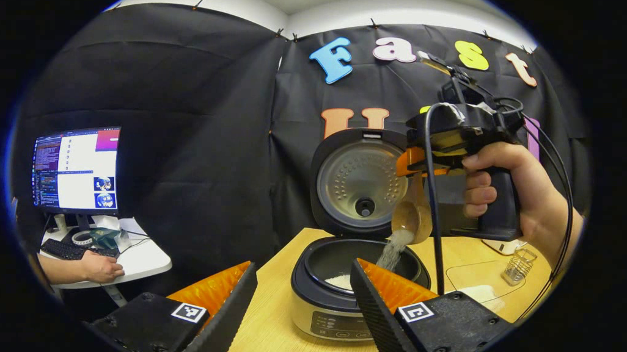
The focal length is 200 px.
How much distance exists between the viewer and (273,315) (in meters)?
0.278

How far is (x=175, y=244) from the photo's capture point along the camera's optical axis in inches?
24.54

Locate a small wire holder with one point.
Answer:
[516,265]

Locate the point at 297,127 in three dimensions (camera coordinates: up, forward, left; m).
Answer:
(0.272, 0.922, 0.078)

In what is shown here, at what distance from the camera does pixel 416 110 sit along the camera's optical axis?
2.337ft

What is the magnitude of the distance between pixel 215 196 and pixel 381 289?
2.714ft

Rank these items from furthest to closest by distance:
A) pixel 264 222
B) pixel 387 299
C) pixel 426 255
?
pixel 264 222
pixel 426 255
pixel 387 299

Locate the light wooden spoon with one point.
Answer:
[412,218]

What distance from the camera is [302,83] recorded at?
0.951 metres

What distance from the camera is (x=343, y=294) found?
193 mm

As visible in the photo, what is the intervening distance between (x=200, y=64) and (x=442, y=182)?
121.5cm

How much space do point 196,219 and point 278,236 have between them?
452 millimetres

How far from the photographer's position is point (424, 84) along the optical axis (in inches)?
26.80

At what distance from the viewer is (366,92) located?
2.693 ft

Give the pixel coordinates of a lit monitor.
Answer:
(76,168)

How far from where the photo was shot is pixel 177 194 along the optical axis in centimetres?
64.8

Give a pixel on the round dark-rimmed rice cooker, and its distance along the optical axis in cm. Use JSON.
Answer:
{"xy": [340, 304], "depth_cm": 17.7}

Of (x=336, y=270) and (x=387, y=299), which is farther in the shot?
(x=336, y=270)

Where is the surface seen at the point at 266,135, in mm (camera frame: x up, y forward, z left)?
(235, 951, 240)

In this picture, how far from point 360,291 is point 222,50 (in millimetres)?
1119

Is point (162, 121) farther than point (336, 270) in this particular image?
Yes

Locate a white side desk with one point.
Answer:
(132, 260)
